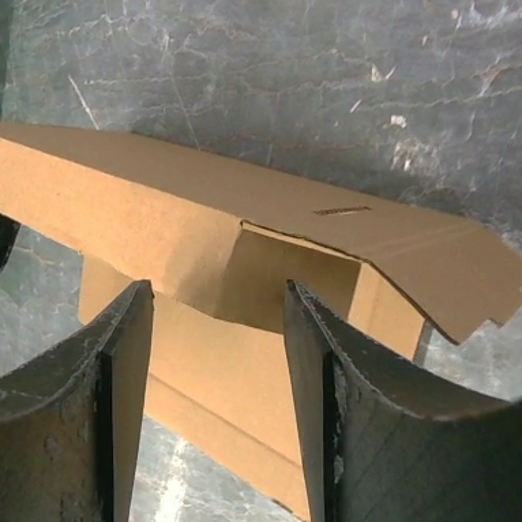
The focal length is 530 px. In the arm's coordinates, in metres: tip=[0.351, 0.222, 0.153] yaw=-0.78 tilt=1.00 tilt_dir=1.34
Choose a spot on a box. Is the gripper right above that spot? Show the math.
Box: at (218, 229)
Going straight down, the gripper lands at: (219, 291)
Error right in the picture: about -0.001 m
Error up in the picture: about 0.017 m
Picture right, in the arm's axes = (cos(yaw), sin(yaw)) = (cos(-0.78), sin(-0.78)) = (0.711, -0.703)
Picture up, in the arm's axes = (-sin(yaw), cos(yaw)) = (0.703, 0.711)
Move = error right * picture right + error up * picture up = -0.001 * (0.711, -0.703) + 0.017 * (0.703, 0.711) = (0.011, 0.013) m
Goal = tip + move = (0.351, 0.222) + (0.011, 0.013) = (0.362, 0.235) m
Length of the move = sqrt(0.011^2 + 0.013^2) = 0.017 m
Lined up (within 0.02 m)? 0.017 < 0.02, so yes
